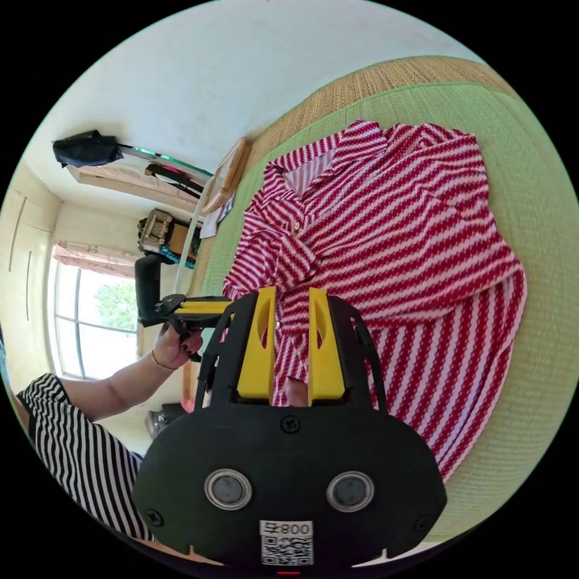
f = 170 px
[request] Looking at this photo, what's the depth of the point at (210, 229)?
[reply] 60.5 cm
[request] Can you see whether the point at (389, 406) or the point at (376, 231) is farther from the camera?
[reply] The point at (376, 231)
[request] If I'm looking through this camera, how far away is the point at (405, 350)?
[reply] 11.2 cm
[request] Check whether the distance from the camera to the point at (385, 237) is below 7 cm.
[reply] No
